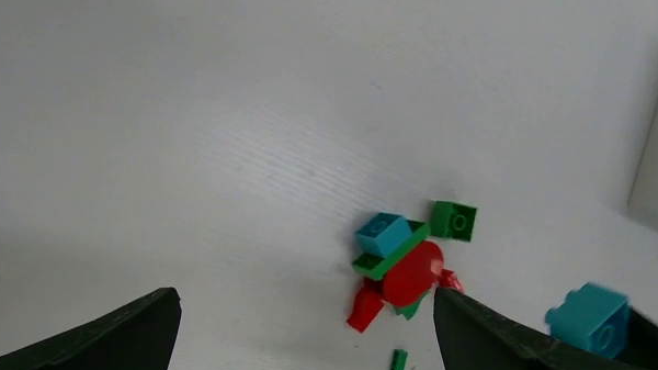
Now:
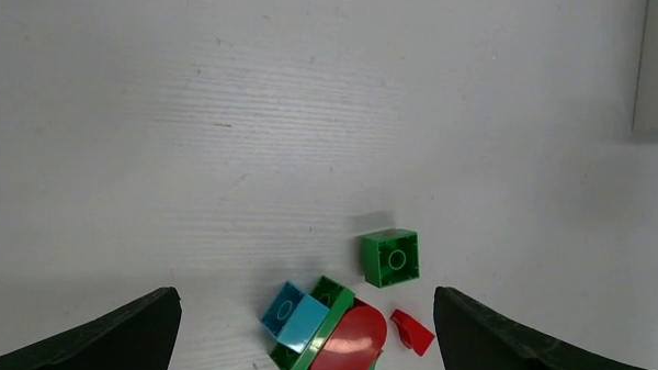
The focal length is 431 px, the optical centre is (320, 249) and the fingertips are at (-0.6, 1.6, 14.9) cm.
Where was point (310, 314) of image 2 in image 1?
[399, 232]
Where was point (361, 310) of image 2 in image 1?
[430, 246]
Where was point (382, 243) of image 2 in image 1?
[454, 204]
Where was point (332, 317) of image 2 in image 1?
[412, 241]
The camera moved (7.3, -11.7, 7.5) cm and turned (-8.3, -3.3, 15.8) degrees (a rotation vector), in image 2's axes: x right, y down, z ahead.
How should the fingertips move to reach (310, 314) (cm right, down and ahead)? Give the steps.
Same point in image 1: (399, 232)
Lens distortion: small
Corrected for the turn = (399, 232) rotated by (8.3, 3.3, -15.8) degrees = (410, 144)
Shift in y = 144 - 314 = -170 px
Pixels from centre = 144 - 249 = -105 px
Depth = (focal length * move down - pixels from centre * move ahead) / shift = (431 * (-11.7) - (-105) * 7.5) / (-170) = (-5042.7 - (-787.5)) / (-170) = -4255.2 / (-170) = 25.0 cm
Right of the camera = (x - centre x) * depth / focal length = (310 - 320) * 25.0 / 431 = -0.6 cm
Down from the camera = (y - centre y) * depth / focal length = (314 - 249) * 25.0 / 431 = 3.8 cm
From the fingertips = (right, down, depth) - fingertips = (-0.6, 3.8, 25.0) - (-0.6, 1.6, 14.9) = (0.0, 2.2, 10.1) cm
Would closing now pinch that exact spot? no
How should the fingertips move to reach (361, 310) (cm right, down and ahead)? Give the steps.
Same point in image 1: (430, 246)
Lens distortion: small
Corrected for the turn = (430, 246) rotated by (8.3, 3.3, -15.8) degrees = (445, 149)
Shift in y = 149 - 310 = -161 px
Pixels from centre = 149 - 249 = -100 px
Depth = (focal length * move down - pixels from centre * move ahead) / shift = (431 * (-11.7) - (-100) * 7.5) / (-161) = (-5042.7 - (-750)) / (-161) = -4292.7 / (-161) = 26.7 cm
Right of the camera = (x - centre x) * depth / focal length = (361 - 320) * 26.7 / 431 = 2.5 cm
Down from the camera = (y - centre y) * depth / focal length = (310 - 249) * 26.7 / 431 = 3.8 cm
From the fingertips = (right, down, depth) - fingertips = (2.5, 3.8, 26.7) - (-0.6, 1.6, 14.9) = (3.1, 2.2, 11.8) cm
Would closing now pinch that exact spot? no
